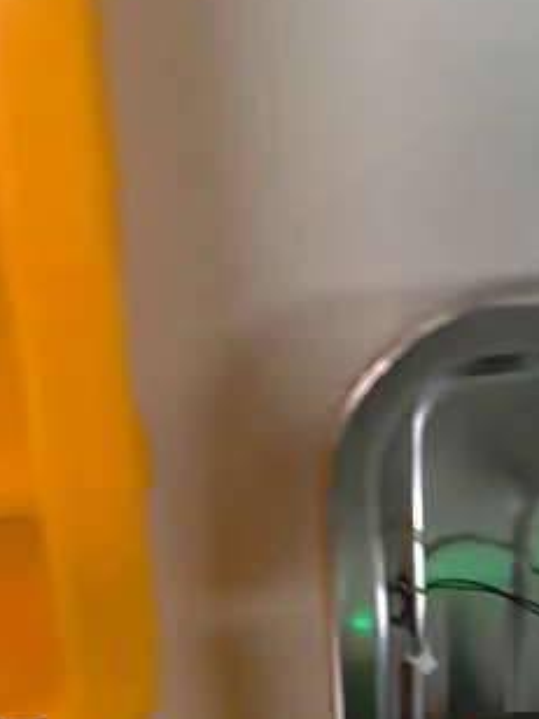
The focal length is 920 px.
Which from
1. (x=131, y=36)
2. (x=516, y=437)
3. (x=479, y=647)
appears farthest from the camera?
(x=479, y=647)

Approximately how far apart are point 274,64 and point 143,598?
0.365 ft

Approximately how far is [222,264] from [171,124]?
33mm

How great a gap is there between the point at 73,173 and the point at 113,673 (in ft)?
0.282

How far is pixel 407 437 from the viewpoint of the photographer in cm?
22.3

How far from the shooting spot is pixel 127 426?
146 mm

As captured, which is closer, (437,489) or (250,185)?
(250,185)

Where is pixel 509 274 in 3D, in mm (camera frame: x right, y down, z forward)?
(56, -20, 214)

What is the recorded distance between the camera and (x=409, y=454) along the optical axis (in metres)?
0.225

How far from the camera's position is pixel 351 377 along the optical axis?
22.0 cm

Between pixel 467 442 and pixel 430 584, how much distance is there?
0.134 feet

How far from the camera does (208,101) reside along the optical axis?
7.62 inches

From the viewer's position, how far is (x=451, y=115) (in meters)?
0.200

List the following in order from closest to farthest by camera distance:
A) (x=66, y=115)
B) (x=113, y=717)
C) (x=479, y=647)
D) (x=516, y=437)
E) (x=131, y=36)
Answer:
(x=66, y=115) → (x=113, y=717) → (x=131, y=36) → (x=516, y=437) → (x=479, y=647)

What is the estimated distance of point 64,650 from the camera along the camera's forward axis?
0.158 m

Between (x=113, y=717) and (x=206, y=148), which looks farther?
(x=206, y=148)

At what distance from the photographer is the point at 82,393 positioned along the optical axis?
142mm

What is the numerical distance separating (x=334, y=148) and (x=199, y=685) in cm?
14.4

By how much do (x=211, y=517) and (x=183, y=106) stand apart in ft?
0.327

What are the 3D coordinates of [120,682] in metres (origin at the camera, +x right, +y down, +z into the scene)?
(-0.026, 0.056, 0.161)

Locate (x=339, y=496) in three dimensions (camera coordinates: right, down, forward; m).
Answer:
(0.015, 0.029, 0.195)

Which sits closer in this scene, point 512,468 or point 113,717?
point 113,717

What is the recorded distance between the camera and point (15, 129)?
0.128m
